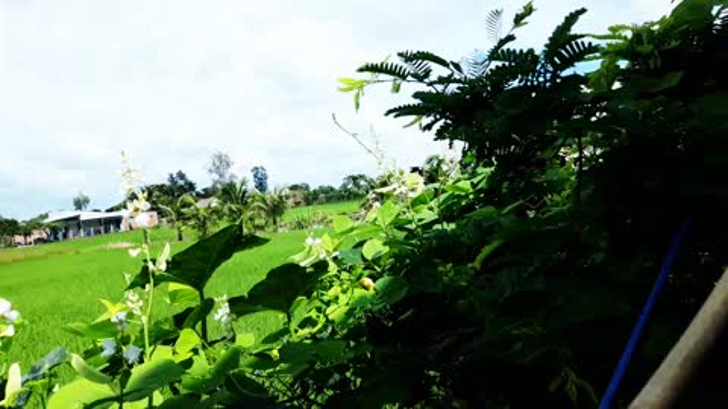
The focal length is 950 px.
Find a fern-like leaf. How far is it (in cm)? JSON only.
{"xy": [561, 35], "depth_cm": 166.0}
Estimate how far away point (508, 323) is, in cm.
165.3
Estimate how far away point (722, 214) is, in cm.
164.1
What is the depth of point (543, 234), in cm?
166.7
